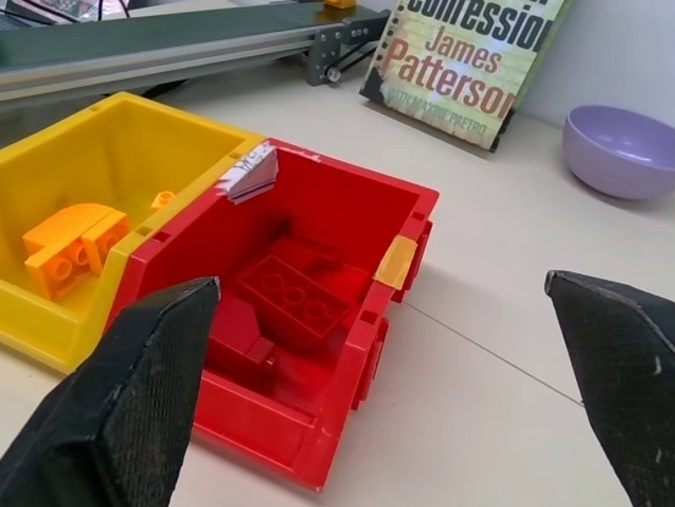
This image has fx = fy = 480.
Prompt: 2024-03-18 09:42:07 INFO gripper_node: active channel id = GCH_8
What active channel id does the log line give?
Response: The active channel id is GCH_8.

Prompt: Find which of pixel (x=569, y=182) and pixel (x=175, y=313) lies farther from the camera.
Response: Pixel (x=569, y=182).

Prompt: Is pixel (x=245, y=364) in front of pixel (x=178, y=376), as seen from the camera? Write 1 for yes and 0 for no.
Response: 0

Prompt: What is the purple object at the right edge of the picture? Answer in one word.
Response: Bowl

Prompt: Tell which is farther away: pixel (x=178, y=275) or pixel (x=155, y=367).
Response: Pixel (x=178, y=275), it's more distant.

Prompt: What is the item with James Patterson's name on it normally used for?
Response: It is a book, which is normally used for reading.

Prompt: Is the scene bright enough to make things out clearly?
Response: Yes, the scene is brightly and fairly evenly lit.

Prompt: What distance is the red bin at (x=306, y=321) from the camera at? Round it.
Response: Somewhere near 10 in.

